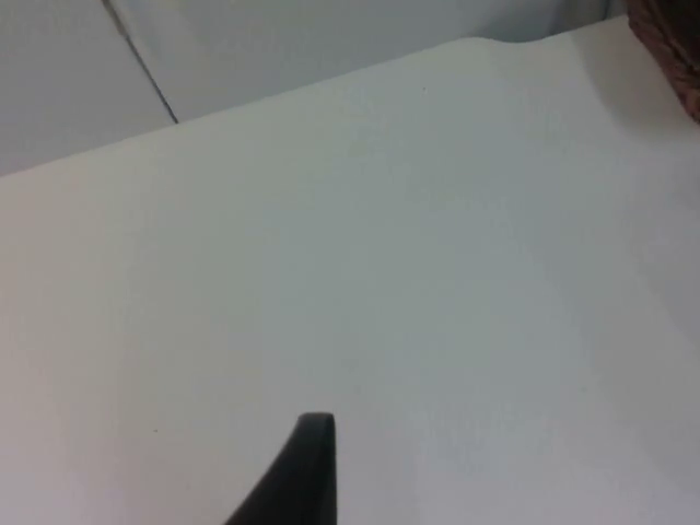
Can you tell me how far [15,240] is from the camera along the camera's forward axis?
1.865 ft

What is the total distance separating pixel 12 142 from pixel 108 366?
22.6 centimetres

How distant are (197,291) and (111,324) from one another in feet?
0.226

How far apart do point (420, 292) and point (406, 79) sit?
0.208 metres

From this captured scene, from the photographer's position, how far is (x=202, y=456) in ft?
1.455

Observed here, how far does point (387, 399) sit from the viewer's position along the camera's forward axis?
440 mm

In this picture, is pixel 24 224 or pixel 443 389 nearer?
pixel 443 389

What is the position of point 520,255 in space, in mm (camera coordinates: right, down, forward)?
(117, -14, 474)

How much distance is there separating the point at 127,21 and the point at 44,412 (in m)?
0.291

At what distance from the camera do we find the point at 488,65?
0.569 metres

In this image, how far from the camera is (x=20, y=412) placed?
0.485 m

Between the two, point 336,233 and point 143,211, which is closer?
point 336,233

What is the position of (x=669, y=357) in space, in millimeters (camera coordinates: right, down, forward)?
(196, 51, 420)

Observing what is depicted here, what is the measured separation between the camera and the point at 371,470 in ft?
1.374

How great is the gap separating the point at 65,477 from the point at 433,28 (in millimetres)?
449

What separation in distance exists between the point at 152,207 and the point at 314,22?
20.0 cm

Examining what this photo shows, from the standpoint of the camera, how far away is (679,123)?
0.505 m

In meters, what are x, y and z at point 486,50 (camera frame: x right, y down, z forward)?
(0.113, -0.192, 0.577)

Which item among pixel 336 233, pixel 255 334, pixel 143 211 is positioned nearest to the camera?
pixel 255 334

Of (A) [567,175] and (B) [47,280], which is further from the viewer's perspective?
(B) [47,280]

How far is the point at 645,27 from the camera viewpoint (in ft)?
1.576

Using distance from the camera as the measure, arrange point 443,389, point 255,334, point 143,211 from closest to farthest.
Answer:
1. point 443,389
2. point 255,334
3. point 143,211

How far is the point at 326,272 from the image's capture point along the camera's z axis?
0.497 metres
